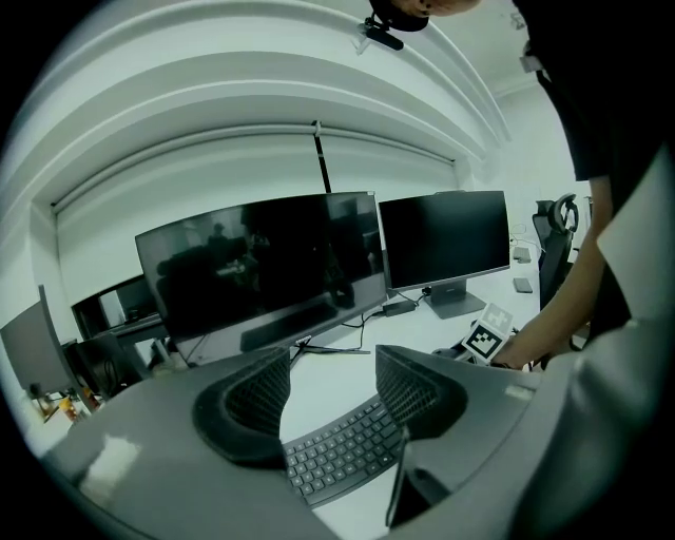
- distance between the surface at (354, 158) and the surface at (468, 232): 31.9 in
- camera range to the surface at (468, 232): 19.0 in
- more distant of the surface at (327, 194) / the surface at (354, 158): the surface at (354, 158)
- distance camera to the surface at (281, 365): 3.3 in
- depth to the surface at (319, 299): 16.3 in
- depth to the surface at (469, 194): 17.9 in
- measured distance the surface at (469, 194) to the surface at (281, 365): 28.3 in
